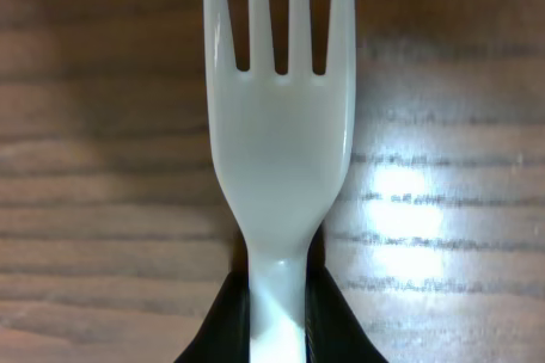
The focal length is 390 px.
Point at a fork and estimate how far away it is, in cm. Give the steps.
Location: (281, 116)
Opposite edges: (212, 148), (350, 144)
Span in pixels = √((350 - 212)² + (148 - 144)²) = 138 px
True span ≈ 2.8 cm
Depth = focal length × true span / span in pixels = 390 × 2.8 / 138 = 7.9 cm
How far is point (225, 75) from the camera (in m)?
0.071
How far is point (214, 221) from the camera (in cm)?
9.0
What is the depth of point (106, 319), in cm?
11.3
